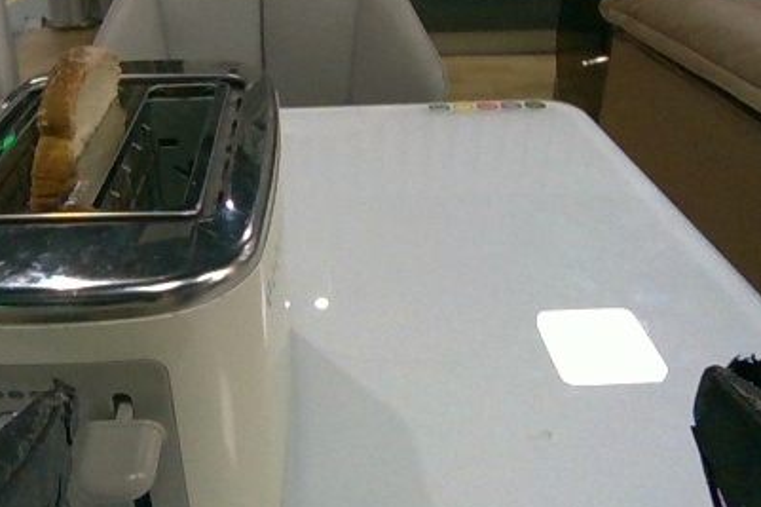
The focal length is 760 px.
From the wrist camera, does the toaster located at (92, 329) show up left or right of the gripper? Hmm, left.
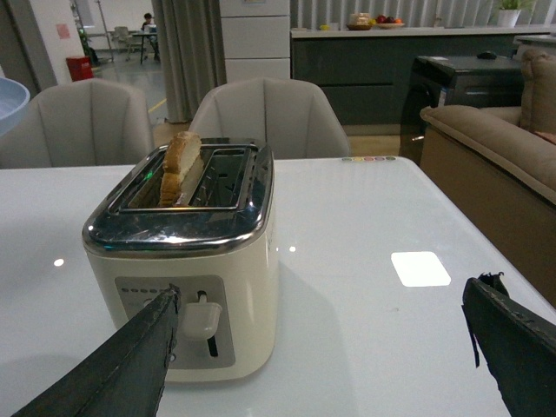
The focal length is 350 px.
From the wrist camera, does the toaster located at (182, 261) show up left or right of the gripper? Hmm, left.
